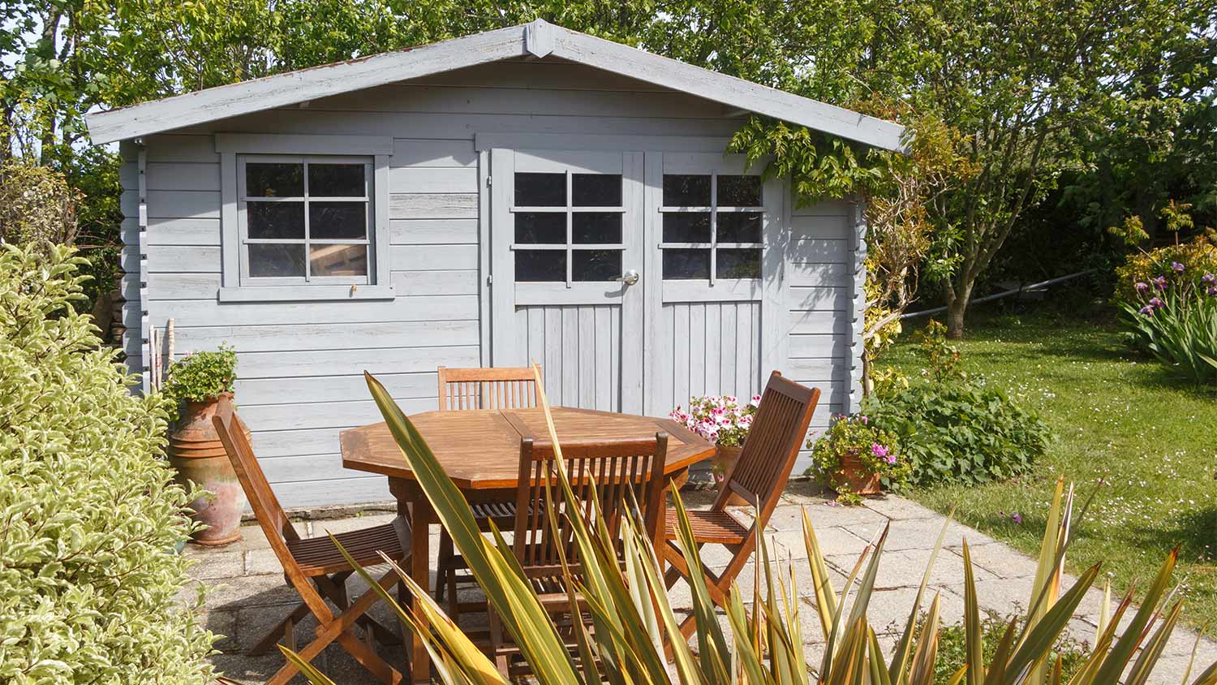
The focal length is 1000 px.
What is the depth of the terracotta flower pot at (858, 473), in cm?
640.6
